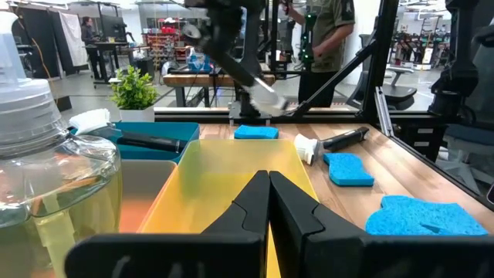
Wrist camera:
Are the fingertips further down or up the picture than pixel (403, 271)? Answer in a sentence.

In the picture, the fingertips appear further up.

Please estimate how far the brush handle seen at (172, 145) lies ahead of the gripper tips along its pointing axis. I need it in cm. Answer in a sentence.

The approach depth from the fingertips to the brush handle seen at (172, 145) is about 35.6cm.

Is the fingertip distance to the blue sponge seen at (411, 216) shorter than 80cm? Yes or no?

Yes.

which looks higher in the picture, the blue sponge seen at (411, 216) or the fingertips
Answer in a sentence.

In the picture, the fingertips appear higher than the blue sponge seen at (411, 216).

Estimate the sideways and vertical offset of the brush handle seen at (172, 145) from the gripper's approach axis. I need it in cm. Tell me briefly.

The gripper should go 16.0cm to the left and 11.8cm down.

